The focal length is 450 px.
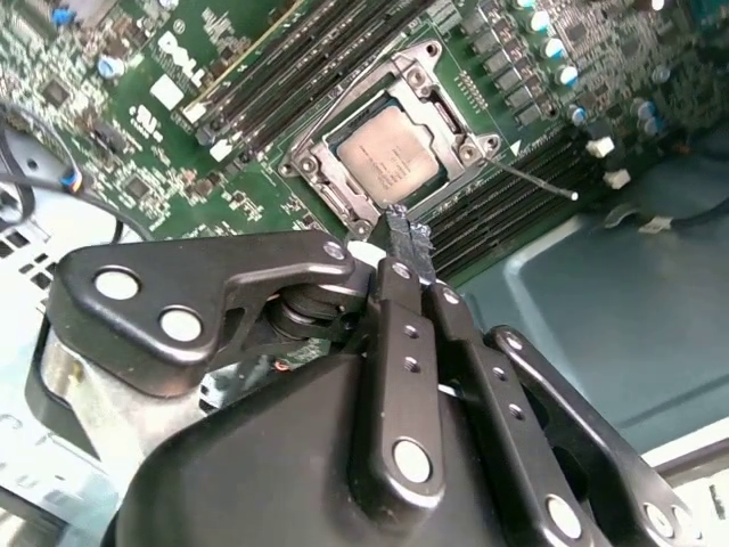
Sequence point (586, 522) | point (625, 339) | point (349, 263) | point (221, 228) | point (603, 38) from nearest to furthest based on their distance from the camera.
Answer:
point (586, 522)
point (349, 263)
point (625, 339)
point (603, 38)
point (221, 228)

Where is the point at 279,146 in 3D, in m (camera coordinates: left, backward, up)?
(0.044, -0.238, 0.066)

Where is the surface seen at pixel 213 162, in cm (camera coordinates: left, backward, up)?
(8.0, -24.4, 5.9)

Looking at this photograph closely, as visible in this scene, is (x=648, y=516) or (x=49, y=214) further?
(x=49, y=214)

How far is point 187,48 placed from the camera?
0.710ft

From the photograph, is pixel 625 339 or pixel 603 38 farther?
pixel 603 38

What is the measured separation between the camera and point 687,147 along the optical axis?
0.221m

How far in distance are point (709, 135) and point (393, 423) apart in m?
0.249

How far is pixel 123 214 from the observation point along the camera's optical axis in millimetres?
252

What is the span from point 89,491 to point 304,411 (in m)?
0.256

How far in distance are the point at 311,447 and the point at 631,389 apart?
0.475 ft

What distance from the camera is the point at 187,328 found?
7.0 cm

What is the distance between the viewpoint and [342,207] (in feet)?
0.813

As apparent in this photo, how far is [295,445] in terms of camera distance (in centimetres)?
6.5

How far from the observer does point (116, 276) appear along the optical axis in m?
0.072

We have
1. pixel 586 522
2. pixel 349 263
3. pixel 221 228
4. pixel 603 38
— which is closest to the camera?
pixel 586 522

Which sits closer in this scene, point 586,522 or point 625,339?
point 586,522

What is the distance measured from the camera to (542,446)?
78 millimetres

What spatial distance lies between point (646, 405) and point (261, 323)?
5.34 inches

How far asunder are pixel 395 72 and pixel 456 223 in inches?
3.43

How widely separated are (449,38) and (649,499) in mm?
200

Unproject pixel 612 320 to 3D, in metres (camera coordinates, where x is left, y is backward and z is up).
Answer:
(-0.106, -0.191, -0.021)

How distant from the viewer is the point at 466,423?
0.085 m
